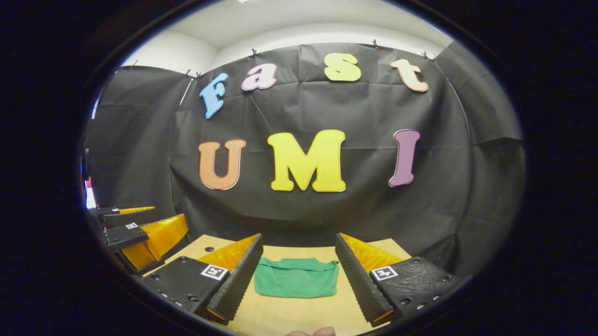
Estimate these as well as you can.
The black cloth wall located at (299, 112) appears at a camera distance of 67cm.
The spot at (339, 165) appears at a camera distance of 65cm.
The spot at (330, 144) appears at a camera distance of 65cm.
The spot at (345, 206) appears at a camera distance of 67cm.
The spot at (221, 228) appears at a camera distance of 76cm.
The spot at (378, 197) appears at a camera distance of 64cm.
